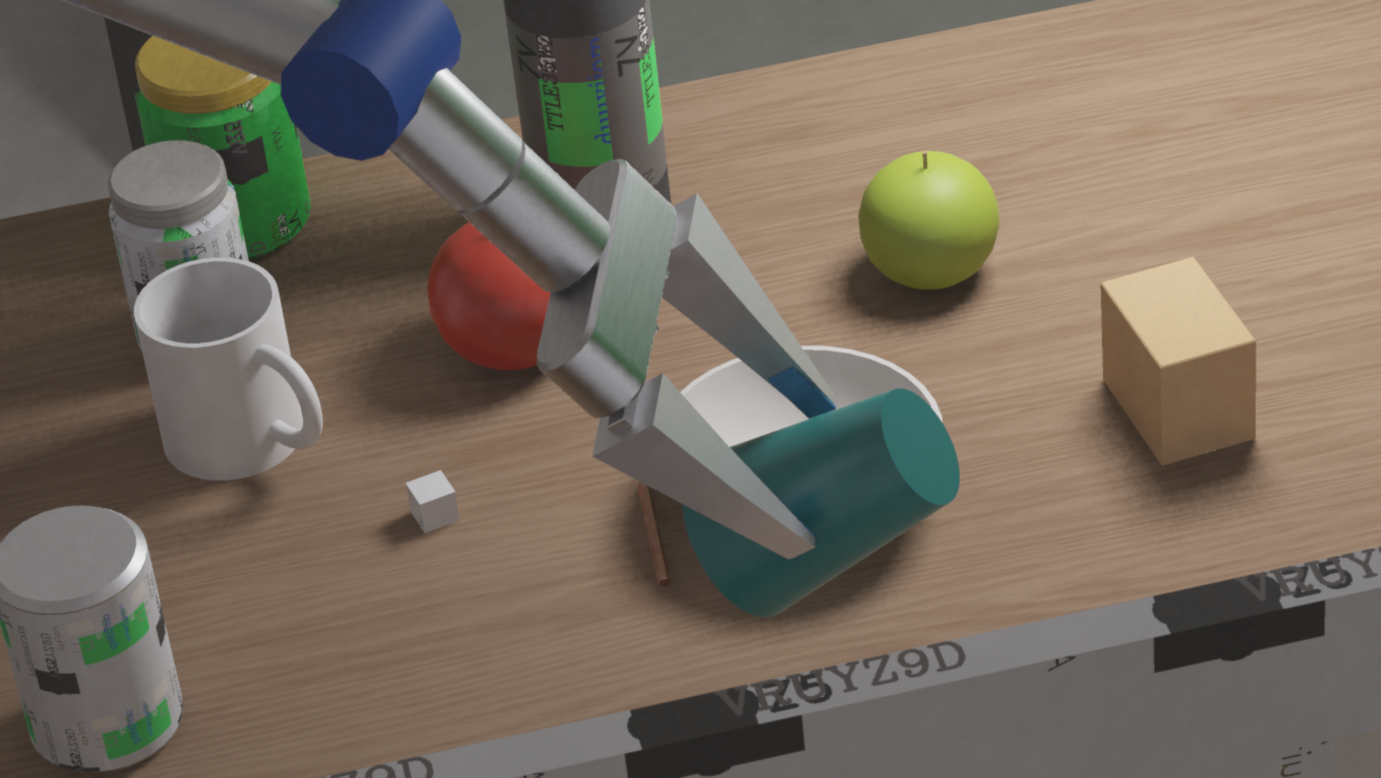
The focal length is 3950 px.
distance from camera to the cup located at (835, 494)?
About 5.7 feet

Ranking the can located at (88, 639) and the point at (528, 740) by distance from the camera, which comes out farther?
The can located at (88, 639)

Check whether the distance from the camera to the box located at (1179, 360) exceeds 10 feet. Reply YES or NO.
NO

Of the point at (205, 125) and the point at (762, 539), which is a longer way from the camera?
The point at (205, 125)

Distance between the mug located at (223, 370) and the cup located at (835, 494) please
About 1.3 feet

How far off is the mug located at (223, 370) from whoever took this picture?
About 6.5 feet

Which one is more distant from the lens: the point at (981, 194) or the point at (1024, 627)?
The point at (981, 194)

